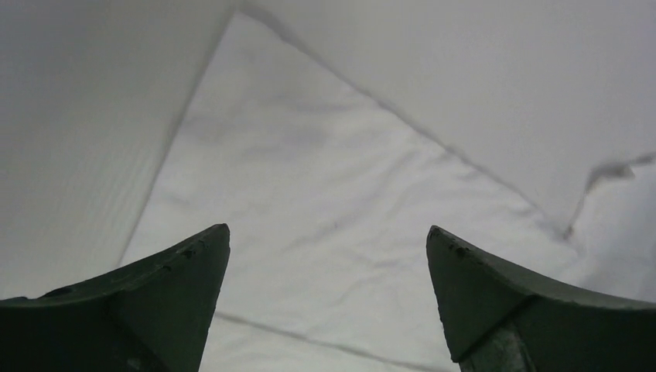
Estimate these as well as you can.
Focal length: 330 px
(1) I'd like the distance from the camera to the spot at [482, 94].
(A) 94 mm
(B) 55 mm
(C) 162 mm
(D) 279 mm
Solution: (D)
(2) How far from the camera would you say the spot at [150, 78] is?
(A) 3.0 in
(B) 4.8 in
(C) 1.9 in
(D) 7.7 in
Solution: (D)
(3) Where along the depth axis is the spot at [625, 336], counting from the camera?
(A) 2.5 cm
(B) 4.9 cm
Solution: (B)
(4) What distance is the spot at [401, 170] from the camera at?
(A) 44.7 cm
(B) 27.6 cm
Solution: (B)
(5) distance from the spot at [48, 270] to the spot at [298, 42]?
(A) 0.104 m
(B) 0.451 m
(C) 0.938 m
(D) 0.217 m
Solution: (D)
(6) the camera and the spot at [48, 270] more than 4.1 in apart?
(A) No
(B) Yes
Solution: (B)
